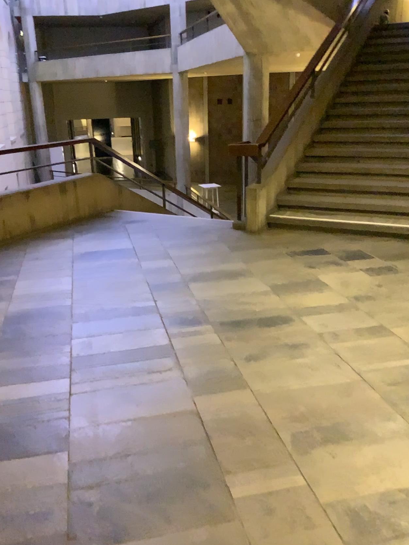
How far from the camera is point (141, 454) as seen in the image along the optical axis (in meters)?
2.20

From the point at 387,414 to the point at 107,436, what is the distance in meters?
1.29

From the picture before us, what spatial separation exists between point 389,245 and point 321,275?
1.14m

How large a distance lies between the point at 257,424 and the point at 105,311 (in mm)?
1639

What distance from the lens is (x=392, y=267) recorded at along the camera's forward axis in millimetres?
4386

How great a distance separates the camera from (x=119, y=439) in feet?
7.53

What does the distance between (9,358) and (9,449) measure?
0.87 meters

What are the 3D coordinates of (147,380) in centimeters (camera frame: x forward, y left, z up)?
(278, 31, -58)

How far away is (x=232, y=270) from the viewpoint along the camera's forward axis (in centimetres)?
443

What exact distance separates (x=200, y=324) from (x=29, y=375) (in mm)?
1135

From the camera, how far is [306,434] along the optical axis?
2.31m

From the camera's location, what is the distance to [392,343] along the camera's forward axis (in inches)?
122

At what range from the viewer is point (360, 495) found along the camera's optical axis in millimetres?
1954

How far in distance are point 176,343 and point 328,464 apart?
1.30 meters

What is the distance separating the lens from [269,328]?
3342 millimetres

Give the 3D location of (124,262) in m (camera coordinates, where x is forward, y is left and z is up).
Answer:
(4.72, 0.72, 0.09)

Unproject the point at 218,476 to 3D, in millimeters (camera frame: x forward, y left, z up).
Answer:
(2061, -54, -809)

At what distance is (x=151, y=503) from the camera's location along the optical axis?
1928 millimetres
